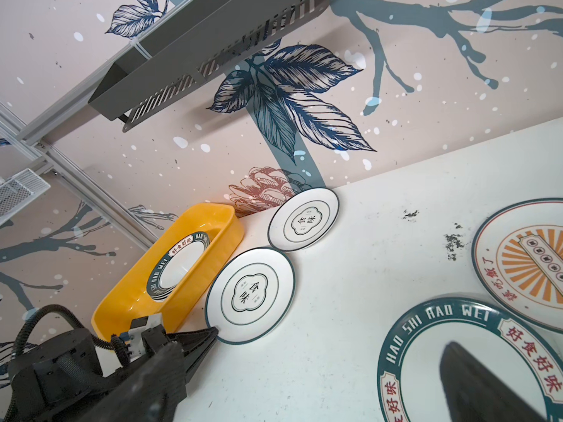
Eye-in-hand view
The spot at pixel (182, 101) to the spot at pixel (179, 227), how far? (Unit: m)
Around 0.331 m.
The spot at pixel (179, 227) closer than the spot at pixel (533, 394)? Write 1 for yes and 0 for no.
0
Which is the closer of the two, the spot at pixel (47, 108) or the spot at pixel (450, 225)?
The closer one is the spot at pixel (450, 225).
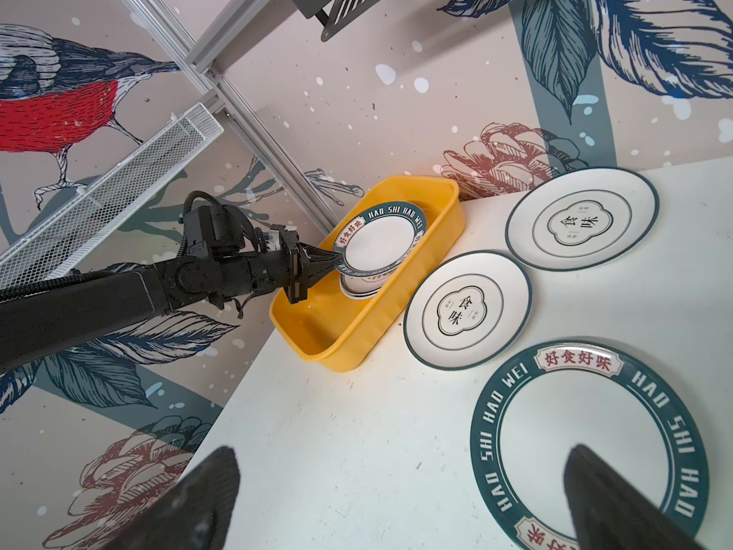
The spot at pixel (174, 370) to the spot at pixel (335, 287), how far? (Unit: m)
Around 0.327 m.
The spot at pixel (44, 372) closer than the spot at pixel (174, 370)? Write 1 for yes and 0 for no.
1
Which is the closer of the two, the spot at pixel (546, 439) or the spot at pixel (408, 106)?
The closer one is the spot at pixel (546, 439).
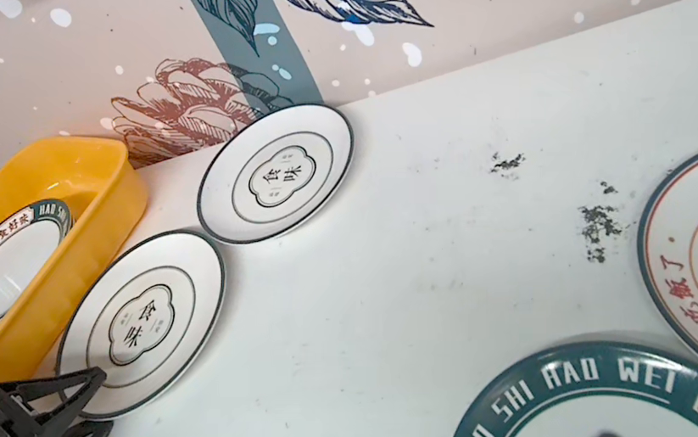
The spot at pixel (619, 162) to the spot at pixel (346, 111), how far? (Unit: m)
Around 0.275 m.
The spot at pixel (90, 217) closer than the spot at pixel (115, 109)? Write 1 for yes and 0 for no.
1
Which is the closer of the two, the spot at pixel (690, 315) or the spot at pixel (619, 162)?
The closer one is the spot at pixel (690, 315).
